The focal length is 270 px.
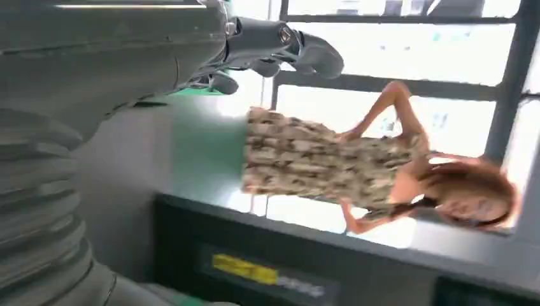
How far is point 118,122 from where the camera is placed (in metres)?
0.33

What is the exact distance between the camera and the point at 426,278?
295 mm

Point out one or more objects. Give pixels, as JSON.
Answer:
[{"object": "table", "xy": [210, 143]}]

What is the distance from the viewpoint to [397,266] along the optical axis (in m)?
0.30
